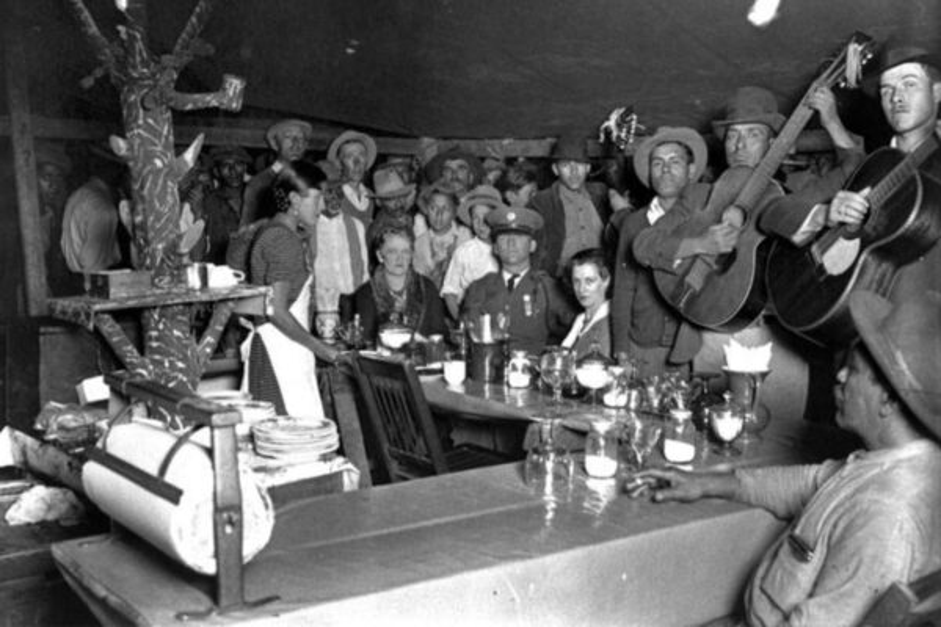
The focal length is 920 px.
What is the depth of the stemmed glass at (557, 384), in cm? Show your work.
Opposite edges: (556, 348), (556, 414)
Physical span ~ 29.7 cm
Span in pixels = 414 - 348 = 66 px
Depth = focal length * physical span / span in pixels = 920 * 29.7 / 66 = 414.0 cm
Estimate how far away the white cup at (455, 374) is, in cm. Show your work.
Opposite edges: (454, 359), (454, 388)
Physical span ~ 14.0 cm
Span in pixels = 388 - 359 = 29 px
Depth = focal length * physical span / span in pixels = 920 * 14.0 / 29 = 444.1 cm
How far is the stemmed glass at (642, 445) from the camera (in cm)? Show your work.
Opposite edges: (648, 418), (637, 469)
Physical span ~ 15.7 cm
Span in pixels = sqrt((648 - 637)**2 + (469 - 418)**2) = 52 px
Depth = focal length * physical span / span in pixels = 920 * 15.7 / 52 = 277.8 cm
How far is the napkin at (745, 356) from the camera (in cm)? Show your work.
Opposite edges: (723, 349), (772, 353)
Physical span ~ 18.3 cm
Span in pixels = sqrt((772 - 723)**2 + (353 - 349)**2) = 49 px
Depth = focal length * physical span / span in pixels = 920 * 18.3 / 49 = 343.6 cm
